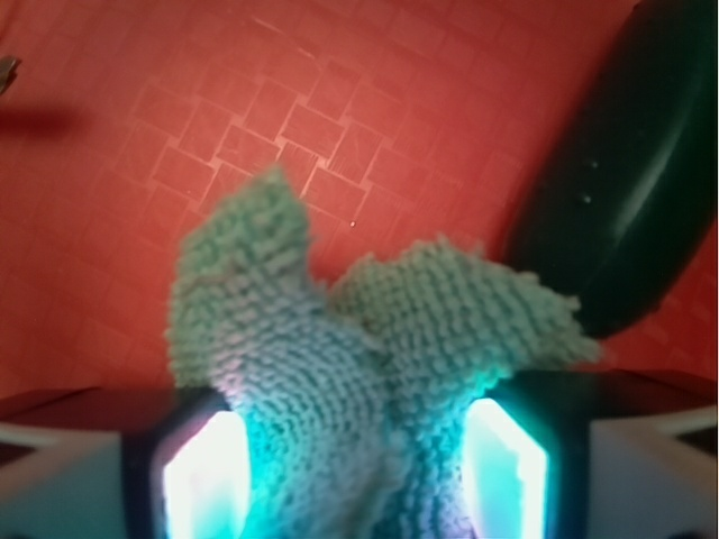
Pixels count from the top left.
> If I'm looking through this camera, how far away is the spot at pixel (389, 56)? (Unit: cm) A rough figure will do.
It's roughly 8 cm from the lens.
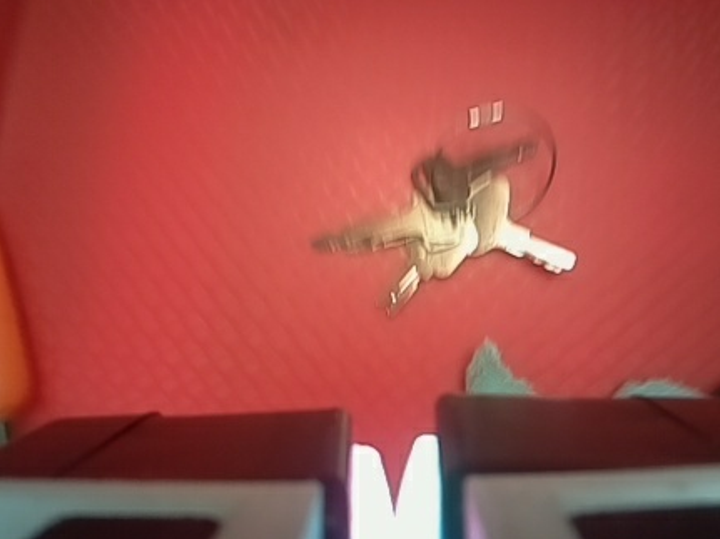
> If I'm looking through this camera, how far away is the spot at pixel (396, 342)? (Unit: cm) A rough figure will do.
It's roughly 23 cm from the lens.
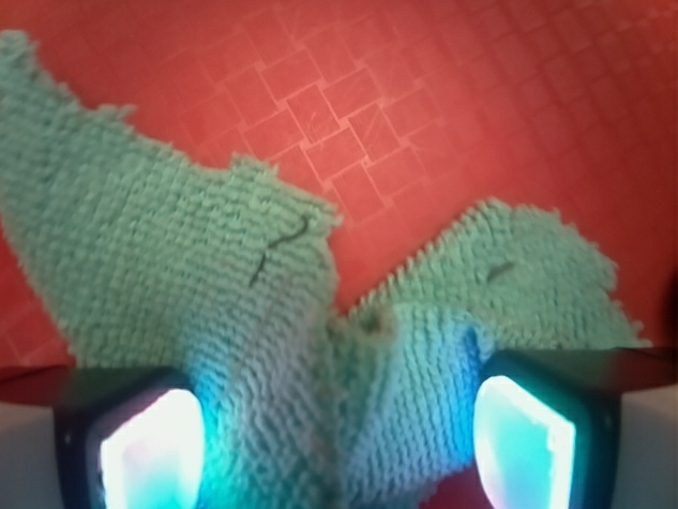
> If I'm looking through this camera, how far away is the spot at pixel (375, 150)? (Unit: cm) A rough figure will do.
It's roughly 8 cm from the lens.
